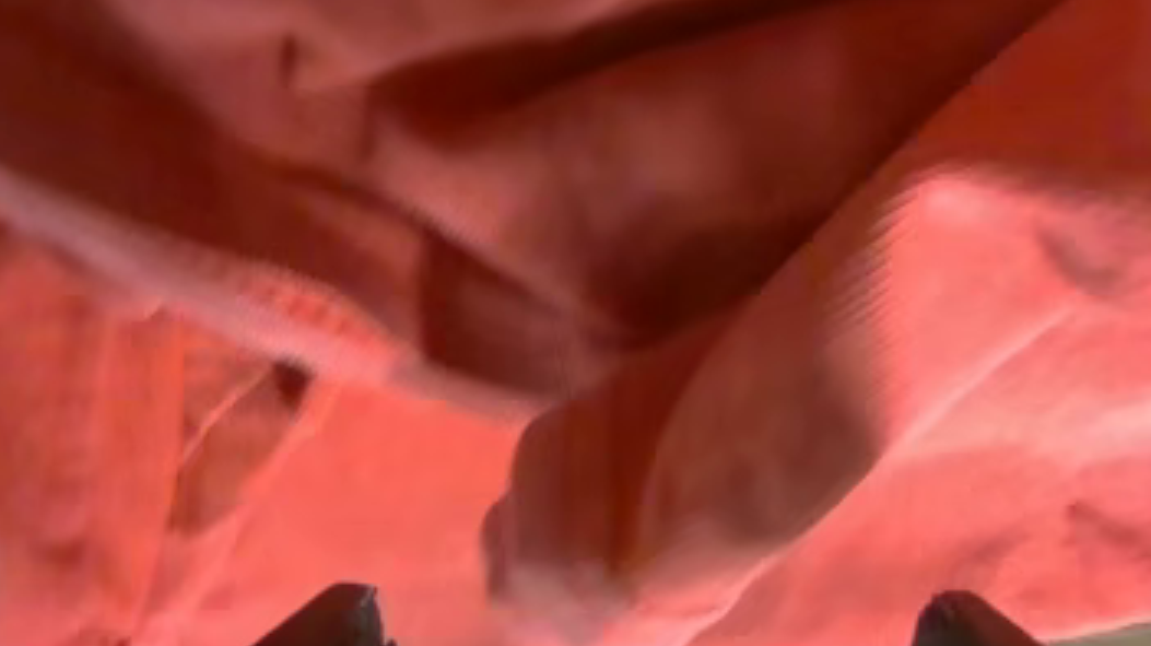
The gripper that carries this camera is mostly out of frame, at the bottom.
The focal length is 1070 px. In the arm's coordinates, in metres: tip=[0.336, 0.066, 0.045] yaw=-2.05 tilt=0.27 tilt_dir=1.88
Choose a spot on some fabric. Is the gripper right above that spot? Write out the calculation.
Fabric: pixel (690, 159)
Spot straight below the gripper: (679, 492)
Error right in the image ≈ -0.003 m
Error up in the image ≈ 0.028 m
Image right, in the arm's axes = (cos(yaw), sin(yaw)) = (cos(-2.05), sin(-2.05)) = (-0.461, -0.887)
Image up, in the arm's axes = (-sin(yaw), cos(yaw)) = (0.887, -0.461)
Move = error right × image right + error up × image up = -0.003 × (-0.461, -0.887) + 0.028 × (0.887, -0.461) = (0.026, -0.010) m
Target = tip + move = (0.336, 0.066) + (0.026, -0.010) = (0.362, 0.056) m
Distance to move = √(0.026² + (-0.010)²) = 0.028 m
Lined up (within 0.02 m)? 0.028 ≥ 0.02, so no
